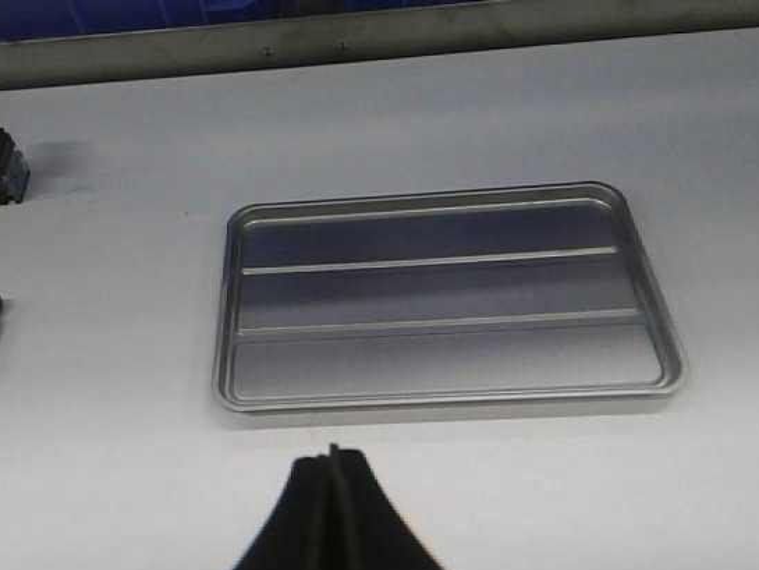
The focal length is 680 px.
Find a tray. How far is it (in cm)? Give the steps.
Location: (509, 293)
Edge pixels: (221, 305), (656, 287)
Apparent span = √((656 − 221)² + (305 − 287)²) = 435 px
Physical span ≈ 23.2 cm
Depth = focal length × physical span ÷ apparent span = 680 × 23.2 ÷ 435 = 36.3 cm
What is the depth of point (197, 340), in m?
0.372
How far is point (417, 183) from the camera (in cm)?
42.9
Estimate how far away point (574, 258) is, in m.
0.383
